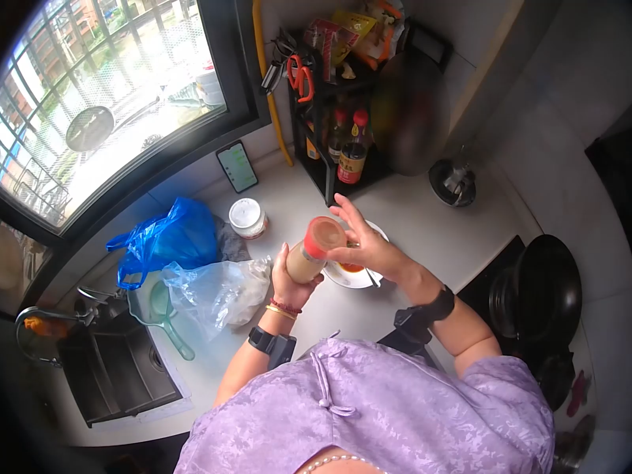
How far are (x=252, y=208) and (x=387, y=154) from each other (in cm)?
42.0

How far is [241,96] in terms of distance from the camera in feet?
1.582

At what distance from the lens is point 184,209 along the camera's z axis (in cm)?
47.9

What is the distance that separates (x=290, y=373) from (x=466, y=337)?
0.258 meters

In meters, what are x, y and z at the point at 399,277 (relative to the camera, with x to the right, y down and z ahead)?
(0.113, 0.056, 0.313)

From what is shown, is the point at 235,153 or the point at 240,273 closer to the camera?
the point at 240,273

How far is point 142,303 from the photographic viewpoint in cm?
59.5

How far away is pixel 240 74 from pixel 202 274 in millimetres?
432

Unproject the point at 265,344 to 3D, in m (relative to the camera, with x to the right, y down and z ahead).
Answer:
(-0.088, 0.180, 0.379)

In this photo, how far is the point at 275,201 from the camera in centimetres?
70.1

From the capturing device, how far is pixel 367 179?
0.670 meters

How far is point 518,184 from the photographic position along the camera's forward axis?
65.4 cm

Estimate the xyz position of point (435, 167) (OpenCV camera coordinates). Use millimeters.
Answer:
(363, -214, 664)

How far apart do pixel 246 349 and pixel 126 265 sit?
0.332m

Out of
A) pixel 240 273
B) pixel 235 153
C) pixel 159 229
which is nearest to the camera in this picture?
pixel 159 229

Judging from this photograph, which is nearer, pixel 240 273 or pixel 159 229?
pixel 159 229

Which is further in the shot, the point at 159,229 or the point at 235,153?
the point at 235,153

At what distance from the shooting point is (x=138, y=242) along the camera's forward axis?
0.392 m

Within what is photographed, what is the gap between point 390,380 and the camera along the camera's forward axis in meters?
0.214

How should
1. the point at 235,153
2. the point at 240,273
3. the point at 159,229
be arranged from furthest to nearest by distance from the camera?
the point at 235,153 → the point at 240,273 → the point at 159,229

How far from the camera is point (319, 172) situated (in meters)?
0.675

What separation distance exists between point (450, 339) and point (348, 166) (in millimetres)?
457

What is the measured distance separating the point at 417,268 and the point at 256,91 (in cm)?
48.1
